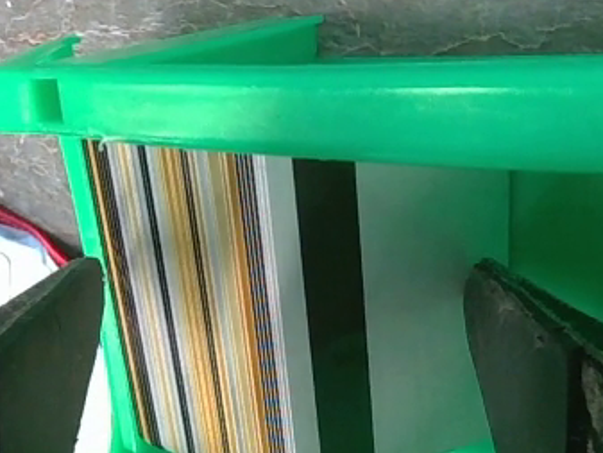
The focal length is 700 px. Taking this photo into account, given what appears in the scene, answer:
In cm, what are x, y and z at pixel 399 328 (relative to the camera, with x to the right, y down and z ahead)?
(1.9, 1.9, 13.5)

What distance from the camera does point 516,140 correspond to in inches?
3.03

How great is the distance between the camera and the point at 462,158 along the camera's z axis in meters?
0.08

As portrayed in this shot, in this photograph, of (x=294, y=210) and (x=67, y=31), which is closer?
(x=294, y=210)

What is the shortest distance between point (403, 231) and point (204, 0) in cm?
9.0

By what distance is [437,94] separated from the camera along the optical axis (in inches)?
3.11

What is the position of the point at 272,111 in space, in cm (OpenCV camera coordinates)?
(-0.4, -1.5, 8.9)

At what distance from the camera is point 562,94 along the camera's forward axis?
0.07 meters

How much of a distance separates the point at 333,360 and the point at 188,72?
6.5 cm

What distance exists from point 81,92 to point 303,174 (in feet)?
0.12

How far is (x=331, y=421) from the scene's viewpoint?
0.14 metres

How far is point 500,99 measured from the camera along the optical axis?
76mm

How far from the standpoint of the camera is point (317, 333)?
13.0 centimetres

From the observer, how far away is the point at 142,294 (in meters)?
0.14

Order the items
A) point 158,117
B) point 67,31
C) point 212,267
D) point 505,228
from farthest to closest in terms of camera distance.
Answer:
point 67,31
point 505,228
point 212,267
point 158,117

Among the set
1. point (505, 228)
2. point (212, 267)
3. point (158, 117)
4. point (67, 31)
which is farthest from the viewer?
point (67, 31)

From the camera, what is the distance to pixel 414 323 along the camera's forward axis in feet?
0.44

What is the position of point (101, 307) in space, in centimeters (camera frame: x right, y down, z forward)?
(-4.3, 1.7, 14.9)

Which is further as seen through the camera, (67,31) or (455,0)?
(67,31)

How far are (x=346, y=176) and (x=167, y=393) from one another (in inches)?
2.59

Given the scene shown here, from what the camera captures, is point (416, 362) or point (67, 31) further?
point (67, 31)

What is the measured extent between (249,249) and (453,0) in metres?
0.07

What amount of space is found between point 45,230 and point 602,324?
0.640 ft
